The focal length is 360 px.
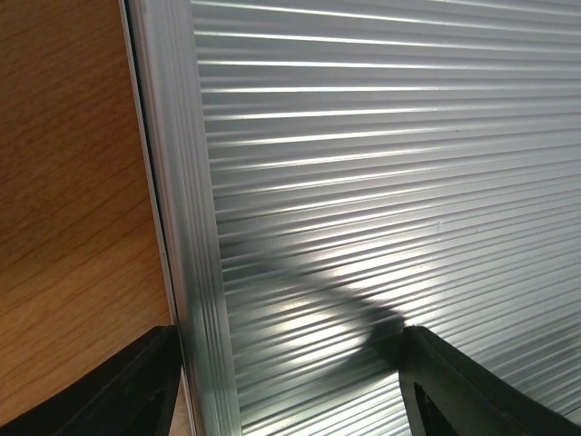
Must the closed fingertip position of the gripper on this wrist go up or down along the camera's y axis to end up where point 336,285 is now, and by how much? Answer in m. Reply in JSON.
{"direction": "up", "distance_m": 0.020}

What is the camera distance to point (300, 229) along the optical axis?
7.4 cm

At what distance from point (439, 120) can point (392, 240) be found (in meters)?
0.03

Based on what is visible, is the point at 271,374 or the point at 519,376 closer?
the point at 271,374

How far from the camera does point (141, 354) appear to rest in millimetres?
74

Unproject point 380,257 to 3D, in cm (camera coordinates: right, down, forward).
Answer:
(2.2, 0.9, 8.3)

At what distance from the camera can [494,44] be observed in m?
0.08

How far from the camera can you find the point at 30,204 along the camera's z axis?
0.11m

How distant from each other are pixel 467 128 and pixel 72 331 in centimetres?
13.3

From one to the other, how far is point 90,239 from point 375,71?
9.9 cm

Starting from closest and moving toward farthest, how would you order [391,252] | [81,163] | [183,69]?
[183,69] < [391,252] < [81,163]

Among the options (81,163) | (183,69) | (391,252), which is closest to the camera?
(183,69)

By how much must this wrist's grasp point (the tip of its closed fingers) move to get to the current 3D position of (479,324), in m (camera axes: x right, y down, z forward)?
(0.053, -0.005, 0.003)

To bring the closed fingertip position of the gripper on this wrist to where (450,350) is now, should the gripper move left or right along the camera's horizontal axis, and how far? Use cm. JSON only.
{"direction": "right", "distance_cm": 3.4}

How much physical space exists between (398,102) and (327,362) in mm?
61

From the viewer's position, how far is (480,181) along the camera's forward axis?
0.09m

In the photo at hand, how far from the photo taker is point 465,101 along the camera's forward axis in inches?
3.29

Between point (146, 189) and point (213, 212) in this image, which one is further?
point (146, 189)

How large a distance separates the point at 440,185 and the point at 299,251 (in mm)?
39

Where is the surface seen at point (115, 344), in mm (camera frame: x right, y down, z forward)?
(-60, 44, 123)

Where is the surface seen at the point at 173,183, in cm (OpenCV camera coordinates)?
(-2.0, -0.6, 6.4)

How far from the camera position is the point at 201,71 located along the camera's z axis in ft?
0.21

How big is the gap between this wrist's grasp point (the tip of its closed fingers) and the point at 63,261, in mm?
77

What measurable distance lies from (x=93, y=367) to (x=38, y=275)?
0.04 m

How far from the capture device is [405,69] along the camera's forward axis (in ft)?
0.25

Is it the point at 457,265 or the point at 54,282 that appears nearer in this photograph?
the point at 457,265

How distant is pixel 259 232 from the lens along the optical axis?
7.1 centimetres
